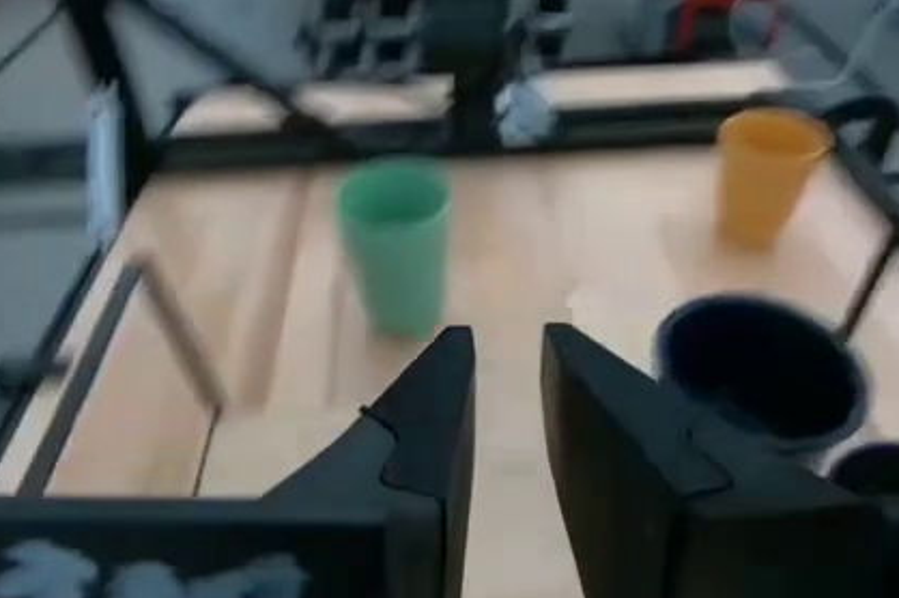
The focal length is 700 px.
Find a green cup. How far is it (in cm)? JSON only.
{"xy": [394, 190], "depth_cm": 53.1}
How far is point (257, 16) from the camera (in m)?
3.12
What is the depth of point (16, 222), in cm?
216.9
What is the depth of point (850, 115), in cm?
71.8
